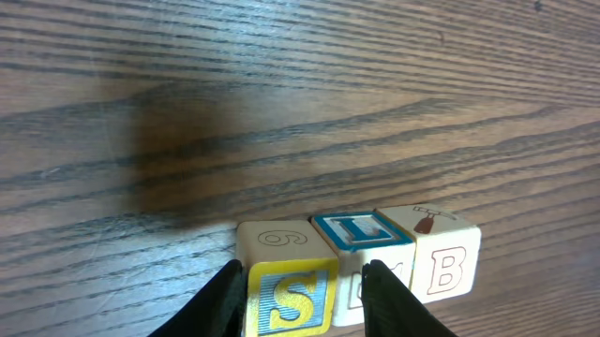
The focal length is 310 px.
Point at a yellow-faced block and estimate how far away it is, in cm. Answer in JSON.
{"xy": [284, 253], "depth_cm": 9.9}
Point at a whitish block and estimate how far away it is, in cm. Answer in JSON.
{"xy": [446, 237], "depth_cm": 11.2}
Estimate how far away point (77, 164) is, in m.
0.096
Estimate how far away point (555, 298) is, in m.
0.197
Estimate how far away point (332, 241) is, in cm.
10.8
